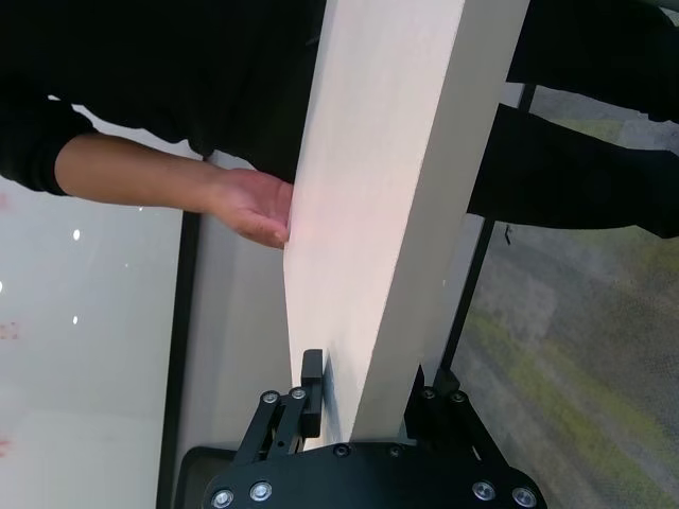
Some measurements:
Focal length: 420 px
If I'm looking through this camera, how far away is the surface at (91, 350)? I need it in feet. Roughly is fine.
5
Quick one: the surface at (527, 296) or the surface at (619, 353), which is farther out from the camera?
surface at (527, 296)
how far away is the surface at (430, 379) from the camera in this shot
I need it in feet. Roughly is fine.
6
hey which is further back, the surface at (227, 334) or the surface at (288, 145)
surface at (227, 334)
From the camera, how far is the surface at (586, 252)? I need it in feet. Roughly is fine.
3
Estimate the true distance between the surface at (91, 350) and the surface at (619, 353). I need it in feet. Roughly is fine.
5
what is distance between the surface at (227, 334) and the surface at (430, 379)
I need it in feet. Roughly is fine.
3
